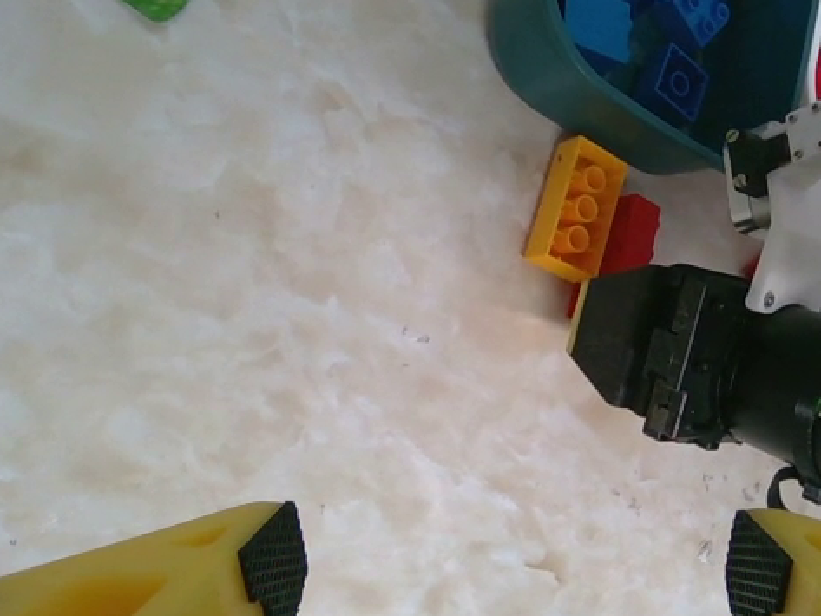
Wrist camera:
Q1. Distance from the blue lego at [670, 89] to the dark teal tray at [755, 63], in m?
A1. approximately 0.056 m

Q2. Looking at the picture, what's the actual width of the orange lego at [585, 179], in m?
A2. approximately 0.037 m

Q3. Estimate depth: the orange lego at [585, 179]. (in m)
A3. approximately 0.329 m

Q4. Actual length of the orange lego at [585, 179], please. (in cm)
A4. approximately 6.6 cm

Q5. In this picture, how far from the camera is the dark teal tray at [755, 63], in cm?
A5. approximately 37.6 cm

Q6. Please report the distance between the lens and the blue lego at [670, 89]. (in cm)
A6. approximately 36.2 cm

